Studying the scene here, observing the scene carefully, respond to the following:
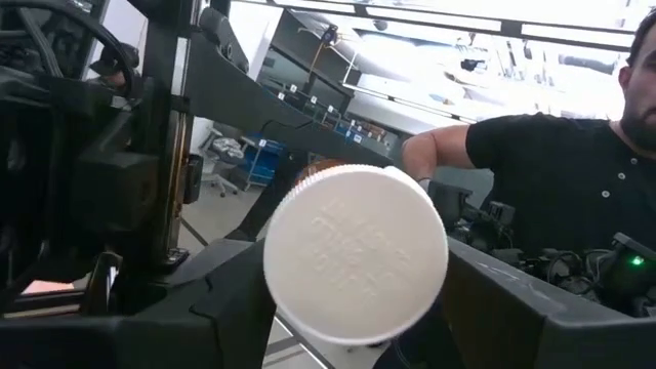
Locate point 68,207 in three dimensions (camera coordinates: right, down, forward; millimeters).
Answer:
(-80, 6, 100)

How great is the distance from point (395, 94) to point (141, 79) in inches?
201.31

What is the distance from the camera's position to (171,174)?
123mm

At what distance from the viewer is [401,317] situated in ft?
0.303

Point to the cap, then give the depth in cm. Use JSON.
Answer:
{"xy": [357, 254], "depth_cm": 9.0}

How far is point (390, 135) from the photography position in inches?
196.04

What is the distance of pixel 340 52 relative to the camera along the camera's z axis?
195.67 inches

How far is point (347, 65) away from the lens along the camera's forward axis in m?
5.058

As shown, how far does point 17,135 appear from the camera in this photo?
0.083 metres

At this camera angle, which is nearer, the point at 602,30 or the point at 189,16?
the point at 189,16

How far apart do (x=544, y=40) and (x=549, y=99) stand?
1999 millimetres

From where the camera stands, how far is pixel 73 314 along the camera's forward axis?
0.548 metres

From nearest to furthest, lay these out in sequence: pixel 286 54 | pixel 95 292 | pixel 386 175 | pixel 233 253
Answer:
pixel 386 175, pixel 233 253, pixel 95 292, pixel 286 54

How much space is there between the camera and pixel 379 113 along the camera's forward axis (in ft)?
16.520

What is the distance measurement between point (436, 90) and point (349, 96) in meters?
1.288

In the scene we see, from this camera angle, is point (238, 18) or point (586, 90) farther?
point (238, 18)

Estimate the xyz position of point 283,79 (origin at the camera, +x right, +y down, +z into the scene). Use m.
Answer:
(-0.676, -1.565, 4.790)

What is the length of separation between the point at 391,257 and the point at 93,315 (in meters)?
0.663

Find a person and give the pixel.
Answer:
(555, 175)
